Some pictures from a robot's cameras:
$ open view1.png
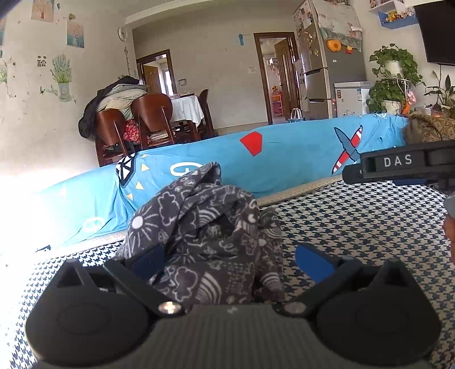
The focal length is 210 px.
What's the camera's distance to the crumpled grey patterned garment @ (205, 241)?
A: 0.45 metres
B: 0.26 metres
B

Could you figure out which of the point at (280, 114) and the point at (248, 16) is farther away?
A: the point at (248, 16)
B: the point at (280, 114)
B

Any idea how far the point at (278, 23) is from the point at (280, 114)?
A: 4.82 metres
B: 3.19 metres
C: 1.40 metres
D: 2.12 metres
D

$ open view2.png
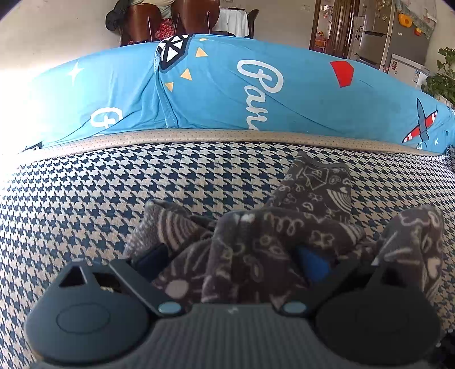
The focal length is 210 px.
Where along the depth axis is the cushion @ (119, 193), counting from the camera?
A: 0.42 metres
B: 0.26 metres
B

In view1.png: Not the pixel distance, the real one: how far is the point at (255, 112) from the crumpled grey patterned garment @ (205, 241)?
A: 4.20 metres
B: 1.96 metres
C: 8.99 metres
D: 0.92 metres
A

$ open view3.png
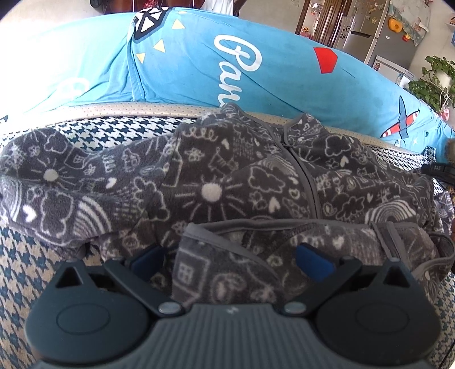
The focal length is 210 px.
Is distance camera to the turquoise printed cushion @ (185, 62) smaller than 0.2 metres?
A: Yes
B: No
B

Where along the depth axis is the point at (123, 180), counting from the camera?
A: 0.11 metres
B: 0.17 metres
B

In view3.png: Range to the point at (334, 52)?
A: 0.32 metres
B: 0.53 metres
A

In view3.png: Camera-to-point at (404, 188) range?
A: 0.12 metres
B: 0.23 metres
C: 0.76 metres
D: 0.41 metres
B

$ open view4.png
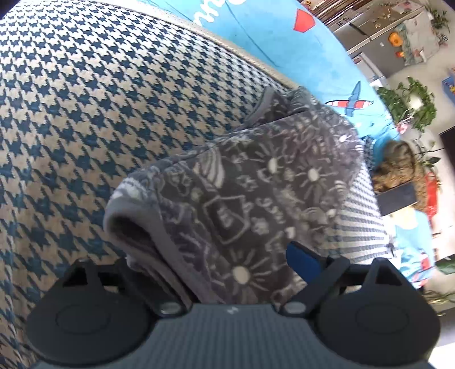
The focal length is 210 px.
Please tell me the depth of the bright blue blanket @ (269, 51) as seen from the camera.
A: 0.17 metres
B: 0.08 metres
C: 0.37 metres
C

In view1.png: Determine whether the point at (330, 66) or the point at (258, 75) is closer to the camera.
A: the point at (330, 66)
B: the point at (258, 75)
A

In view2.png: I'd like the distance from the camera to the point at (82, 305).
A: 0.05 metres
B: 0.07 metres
A

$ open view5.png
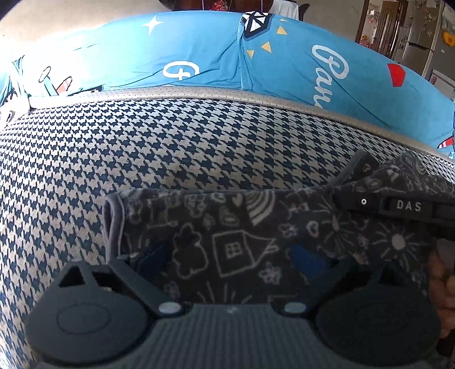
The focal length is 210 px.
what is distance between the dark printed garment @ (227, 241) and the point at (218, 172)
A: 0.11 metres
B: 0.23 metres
A

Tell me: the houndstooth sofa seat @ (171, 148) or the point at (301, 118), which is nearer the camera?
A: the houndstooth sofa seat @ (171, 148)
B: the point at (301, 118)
A

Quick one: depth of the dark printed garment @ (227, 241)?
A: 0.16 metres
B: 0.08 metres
A

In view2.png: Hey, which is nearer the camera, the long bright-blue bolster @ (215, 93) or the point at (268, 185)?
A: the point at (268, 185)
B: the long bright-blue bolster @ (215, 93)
A

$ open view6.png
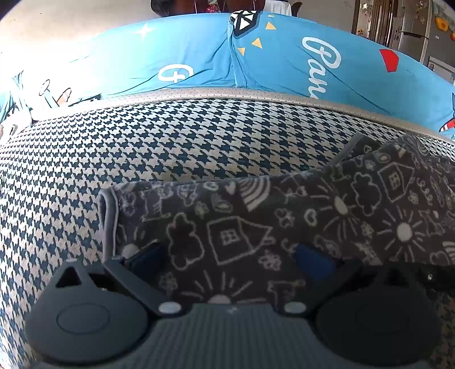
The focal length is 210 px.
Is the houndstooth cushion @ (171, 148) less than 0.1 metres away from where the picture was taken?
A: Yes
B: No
B

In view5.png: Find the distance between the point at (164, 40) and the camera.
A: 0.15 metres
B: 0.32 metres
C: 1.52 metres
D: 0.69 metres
B

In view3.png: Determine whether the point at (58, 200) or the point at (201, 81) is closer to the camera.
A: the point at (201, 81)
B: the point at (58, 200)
B

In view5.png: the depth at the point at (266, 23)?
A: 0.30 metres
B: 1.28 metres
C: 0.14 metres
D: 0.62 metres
A

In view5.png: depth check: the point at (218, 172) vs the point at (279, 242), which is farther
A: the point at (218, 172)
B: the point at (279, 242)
A

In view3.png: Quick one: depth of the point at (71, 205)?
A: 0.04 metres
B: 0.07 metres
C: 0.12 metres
C

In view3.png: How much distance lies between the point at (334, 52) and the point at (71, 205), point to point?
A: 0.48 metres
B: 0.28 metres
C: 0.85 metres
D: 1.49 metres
A

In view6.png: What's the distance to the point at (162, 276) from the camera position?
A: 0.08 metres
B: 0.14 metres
B

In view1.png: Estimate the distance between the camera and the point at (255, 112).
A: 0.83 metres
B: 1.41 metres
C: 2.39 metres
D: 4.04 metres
D

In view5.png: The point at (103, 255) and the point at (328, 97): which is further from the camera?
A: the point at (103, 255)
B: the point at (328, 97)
B

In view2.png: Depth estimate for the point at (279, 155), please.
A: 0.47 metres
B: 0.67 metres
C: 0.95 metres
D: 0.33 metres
D

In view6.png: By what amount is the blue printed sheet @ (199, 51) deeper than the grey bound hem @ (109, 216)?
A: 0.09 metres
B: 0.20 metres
B

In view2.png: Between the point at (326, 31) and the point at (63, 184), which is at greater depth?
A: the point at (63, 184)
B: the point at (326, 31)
B

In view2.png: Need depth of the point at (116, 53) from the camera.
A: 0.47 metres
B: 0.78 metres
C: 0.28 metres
C

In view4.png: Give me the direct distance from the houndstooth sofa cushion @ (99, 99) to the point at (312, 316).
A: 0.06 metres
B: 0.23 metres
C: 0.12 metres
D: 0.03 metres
B

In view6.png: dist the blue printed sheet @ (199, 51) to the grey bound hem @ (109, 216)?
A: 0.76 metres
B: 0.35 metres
B

